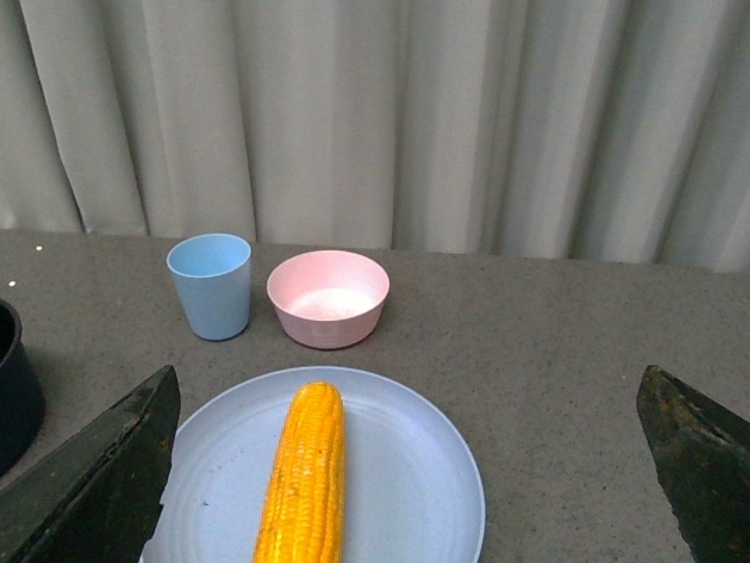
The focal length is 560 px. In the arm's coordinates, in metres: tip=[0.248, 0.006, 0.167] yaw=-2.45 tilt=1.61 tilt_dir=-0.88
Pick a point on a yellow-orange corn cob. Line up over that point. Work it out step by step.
Yellow-orange corn cob: pixel (300, 535)
Going straight down, the gripper lands: below the image
Error right in the image: about -0.043 m
Error up in the image: about 0.127 m
Image right, in the arm's axes = (cos(yaw), sin(yaw)) = (cos(-2.45), sin(-2.45)) = (-0.770, -0.638)
Image up, in the arm's axes = (-sin(yaw), cos(yaw)) = (0.638, -0.770)
Move = error right * image right + error up * image up = -0.043 * (-0.770, -0.638) + 0.127 * (0.638, -0.770) = (0.114, -0.070) m
Target = tip + move = (0.248, 0.006) + (0.114, -0.070) = (0.362, -0.064) m
Length of the move = sqrt(0.114^2 + (-0.070)^2) = 0.134 m
Lined up to begin with (within 0.02 m)? 0.134 >= 0.02, so no
